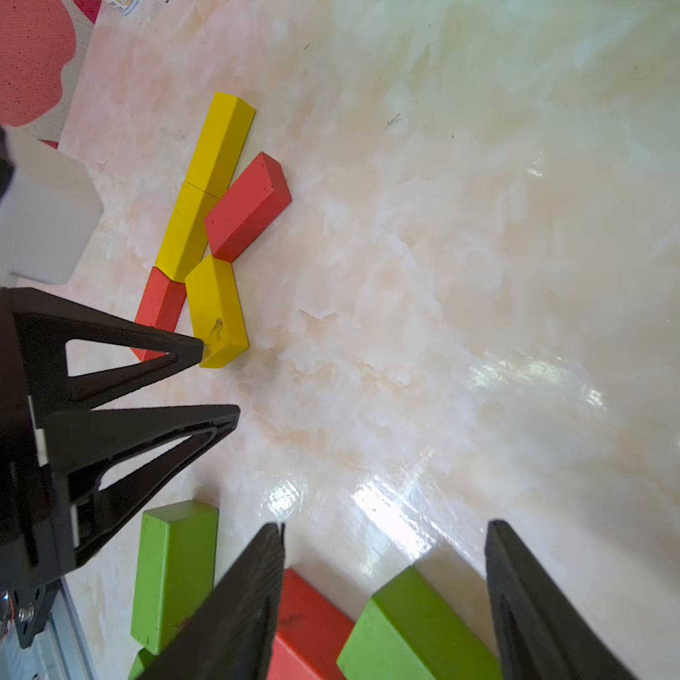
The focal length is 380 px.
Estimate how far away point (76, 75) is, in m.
0.541
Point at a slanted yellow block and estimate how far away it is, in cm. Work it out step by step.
Pixel: (186, 232)
Opposite edges: (171, 280), (202, 191)
Apparent size = √((202 - 171)² + (280 - 191)²) = 94 px
Physical size ≈ 6.0 cm
Depth = focal length · physical size / apparent size = 380 · 6.0 / 94 = 24.3 cm
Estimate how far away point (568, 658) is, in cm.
6.0
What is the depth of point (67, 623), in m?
0.311
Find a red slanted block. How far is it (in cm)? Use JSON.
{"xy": [164, 293], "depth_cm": 26.4}
